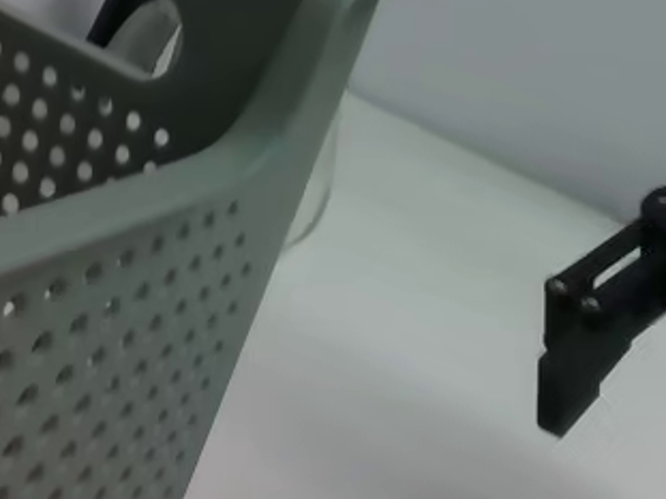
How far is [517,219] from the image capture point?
2.521ft

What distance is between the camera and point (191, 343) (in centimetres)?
28.2

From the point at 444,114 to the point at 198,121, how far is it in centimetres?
54.4

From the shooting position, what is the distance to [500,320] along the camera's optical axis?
624mm

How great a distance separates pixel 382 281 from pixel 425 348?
2.36 inches

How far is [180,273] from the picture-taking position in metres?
0.257

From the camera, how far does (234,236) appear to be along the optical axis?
27.4cm

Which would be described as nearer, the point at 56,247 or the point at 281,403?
the point at 56,247

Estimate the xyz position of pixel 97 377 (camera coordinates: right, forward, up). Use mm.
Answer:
(-43, 243, -23)

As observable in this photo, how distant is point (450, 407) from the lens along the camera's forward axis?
1.731ft

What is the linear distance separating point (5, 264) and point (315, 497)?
10.87 inches

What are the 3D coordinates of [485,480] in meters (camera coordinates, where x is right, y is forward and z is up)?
(0.056, 0.486, -0.085)

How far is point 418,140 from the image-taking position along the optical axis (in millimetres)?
850

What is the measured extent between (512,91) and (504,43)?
3.2 cm

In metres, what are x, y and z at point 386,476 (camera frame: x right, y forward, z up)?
(0.019, 0.468, -0.080)

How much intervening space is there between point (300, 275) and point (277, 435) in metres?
0.139

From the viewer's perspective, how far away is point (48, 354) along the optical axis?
219 mm

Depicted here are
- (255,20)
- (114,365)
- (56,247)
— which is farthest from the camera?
(255,20)

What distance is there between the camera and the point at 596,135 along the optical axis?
0.843 meters

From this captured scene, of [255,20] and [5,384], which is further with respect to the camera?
[255,20]

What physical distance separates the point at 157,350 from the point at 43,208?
2.90 inches

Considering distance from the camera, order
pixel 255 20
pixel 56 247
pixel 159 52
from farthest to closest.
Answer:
pixel 159 52 > pixel 255 20 > pixel 56 247

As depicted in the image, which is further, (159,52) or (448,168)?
(448,168)
